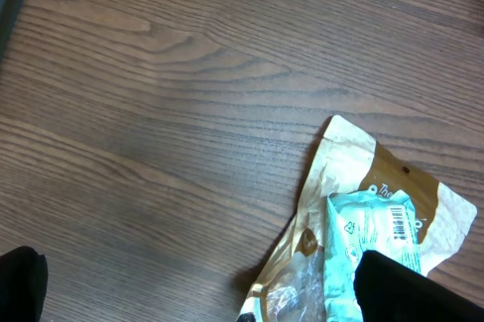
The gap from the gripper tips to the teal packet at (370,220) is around 19 cm.
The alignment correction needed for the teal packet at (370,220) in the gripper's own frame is 13 cm right and 8 cm down.
